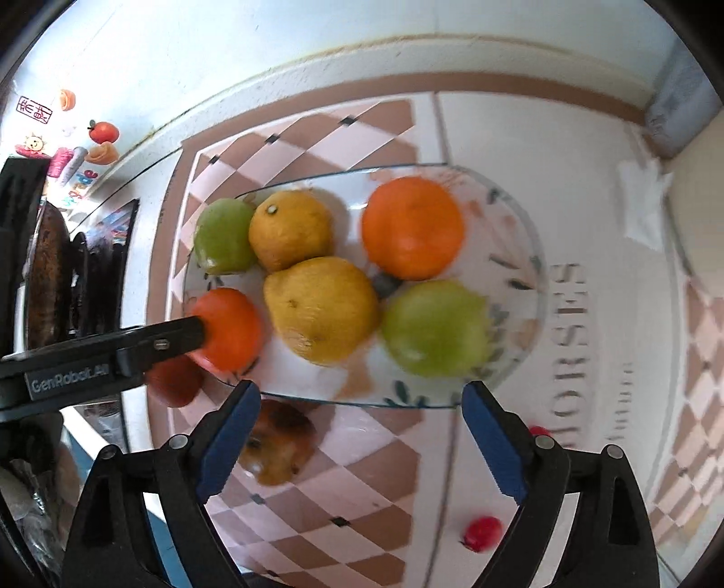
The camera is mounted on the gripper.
<question>How wide must the gripper open to fit around the yellow citrus located at <321, 310>? Use cm.</question>
<answer>5.8 cm</answer>
<question>I want to know how far the yellow citrus located at <321, 310> is from the camera. Use cm.</question>
<answer>13.7 cm</answer>
<question>At what distance from the camera does the green fruit located at <435, 328> appear? Use cm.</question>
<answer>13.4 cm</answer>
<question>How far away from the viewer does the brownish fruit located at <278, 446> sit? Use cm.</question>
<answer>15.0 cm</answer>
